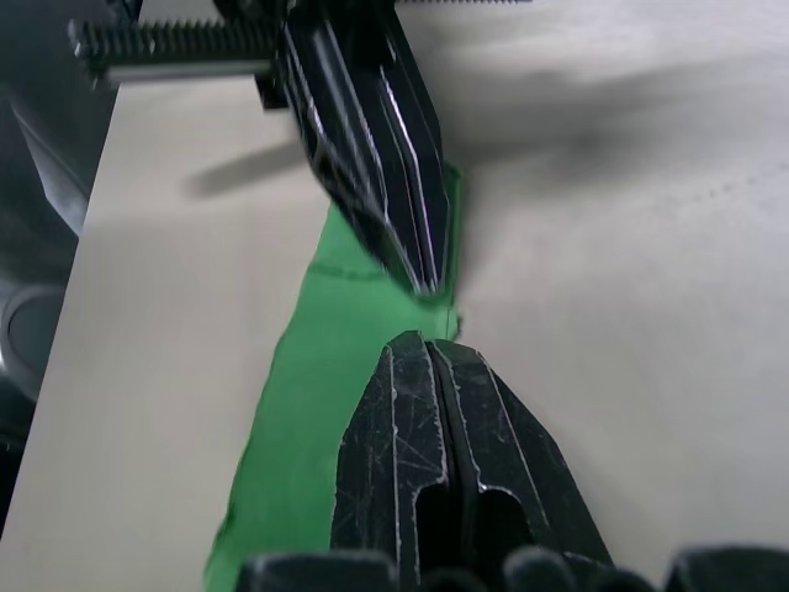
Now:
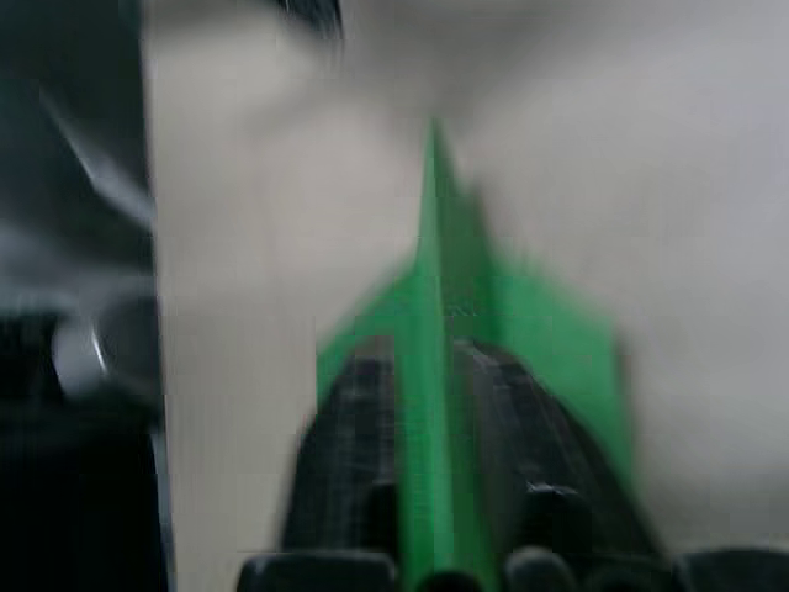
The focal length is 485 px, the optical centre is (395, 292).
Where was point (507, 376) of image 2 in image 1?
on the gripper
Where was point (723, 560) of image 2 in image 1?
on the gripper
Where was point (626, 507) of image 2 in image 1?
on the gripper
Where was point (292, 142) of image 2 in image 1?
hidden
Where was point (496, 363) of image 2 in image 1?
on the gripper
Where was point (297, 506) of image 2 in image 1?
on the gripper
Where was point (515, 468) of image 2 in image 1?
on the gripper
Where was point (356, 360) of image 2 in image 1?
on the gripper
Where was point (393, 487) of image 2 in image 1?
on the gripper
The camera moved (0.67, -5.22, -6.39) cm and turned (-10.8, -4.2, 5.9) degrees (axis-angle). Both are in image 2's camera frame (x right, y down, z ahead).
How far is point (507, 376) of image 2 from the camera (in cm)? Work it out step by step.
In image 1: it moves with the camera, so can't triangulate
Depth ≈ 7.8 cm
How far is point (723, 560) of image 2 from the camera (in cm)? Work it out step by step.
In image 1: it moves with the camera, so can't triangulate
Depth ≈ 5.3 cm
